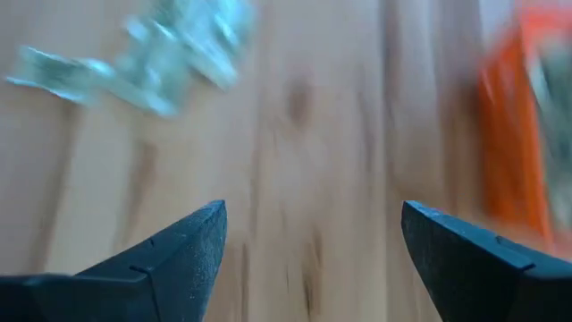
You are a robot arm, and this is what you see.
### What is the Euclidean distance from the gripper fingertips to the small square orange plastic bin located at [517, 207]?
~15.1 cm

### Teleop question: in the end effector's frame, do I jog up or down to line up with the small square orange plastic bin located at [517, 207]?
down

